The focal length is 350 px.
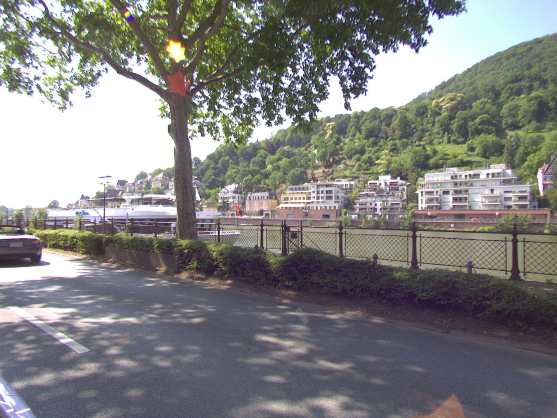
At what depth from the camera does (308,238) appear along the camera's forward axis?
11.9 metres

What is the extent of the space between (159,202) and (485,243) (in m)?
43.0

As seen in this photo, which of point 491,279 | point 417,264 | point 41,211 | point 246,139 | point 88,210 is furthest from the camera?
point 88,210

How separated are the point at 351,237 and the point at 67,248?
12.1 meters

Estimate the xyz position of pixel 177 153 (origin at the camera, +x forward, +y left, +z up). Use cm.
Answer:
(1227, 361, 193)

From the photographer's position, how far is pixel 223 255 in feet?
26.8

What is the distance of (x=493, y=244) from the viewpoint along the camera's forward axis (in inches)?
330

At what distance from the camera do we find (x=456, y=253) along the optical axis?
8.88 meters

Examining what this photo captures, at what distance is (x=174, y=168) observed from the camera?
40.2ft

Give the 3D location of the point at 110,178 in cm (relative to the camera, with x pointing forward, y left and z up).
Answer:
(2058, 1006, 180)

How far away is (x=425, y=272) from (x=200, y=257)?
5.86m

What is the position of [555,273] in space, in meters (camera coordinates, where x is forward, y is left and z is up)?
(7.73, -6.02, -1.37)

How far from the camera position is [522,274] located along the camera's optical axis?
8.04m

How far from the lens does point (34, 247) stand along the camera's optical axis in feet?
34.1

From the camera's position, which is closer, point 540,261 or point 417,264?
point 540,261

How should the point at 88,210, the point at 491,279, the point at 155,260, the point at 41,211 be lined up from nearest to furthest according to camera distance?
the point at 491,279, the point at 155,260, the point at 41,211, the point at 88,210

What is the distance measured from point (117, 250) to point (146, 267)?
204 cm

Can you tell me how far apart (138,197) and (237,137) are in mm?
22373

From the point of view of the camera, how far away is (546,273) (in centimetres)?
759

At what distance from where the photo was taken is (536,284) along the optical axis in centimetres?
778

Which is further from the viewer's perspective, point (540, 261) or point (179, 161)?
point (179, 161)

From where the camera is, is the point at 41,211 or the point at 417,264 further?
the point at 41,211

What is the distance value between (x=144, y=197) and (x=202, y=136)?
70.0 feet
